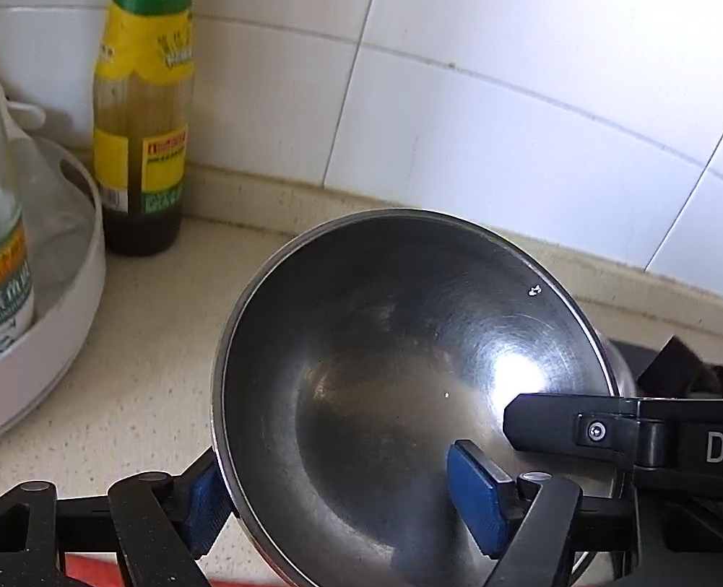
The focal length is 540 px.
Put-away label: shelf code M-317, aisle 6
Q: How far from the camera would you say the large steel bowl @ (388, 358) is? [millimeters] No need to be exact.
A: 161 mm
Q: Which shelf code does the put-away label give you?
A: The label gives shelf code M-317.
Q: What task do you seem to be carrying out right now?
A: You seem to be gripping or handling a metal bowl by its rim over a kitchen counter.
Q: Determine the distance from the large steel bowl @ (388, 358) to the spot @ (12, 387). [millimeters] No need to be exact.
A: 198 mm
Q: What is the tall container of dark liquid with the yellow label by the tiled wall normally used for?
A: It is normally used for storing and pouring a liquid seasoning or sauce.
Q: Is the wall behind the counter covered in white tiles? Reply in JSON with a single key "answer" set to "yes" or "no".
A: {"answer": "yes"}
